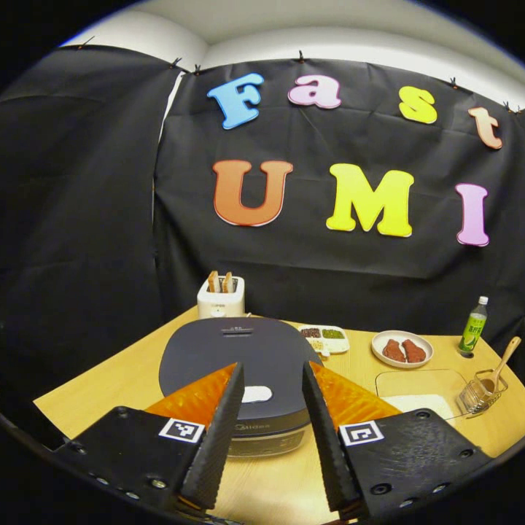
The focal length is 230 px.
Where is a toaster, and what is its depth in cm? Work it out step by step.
Position in the image: (219, 300)
Endpoints: (197, 295), (243, 294)
Size in pixels = √((243 − 197)² + (295 − 294)²) = 46 px
Actual size ≈ 12.8 cm
Distance from the camera = focal length × actual size ÷ size in pixels = 230 × 12.8 ÷ 46 = 64.0 cm
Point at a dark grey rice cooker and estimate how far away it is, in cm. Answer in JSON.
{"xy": [246, 349], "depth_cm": 30.5}
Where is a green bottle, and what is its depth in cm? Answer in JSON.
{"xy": [475, 332], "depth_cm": 52.9}
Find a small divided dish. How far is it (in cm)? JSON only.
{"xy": [324, 335], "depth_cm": 71.9}
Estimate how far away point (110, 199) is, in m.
0.651
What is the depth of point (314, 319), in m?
0.936
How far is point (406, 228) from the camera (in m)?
0.836
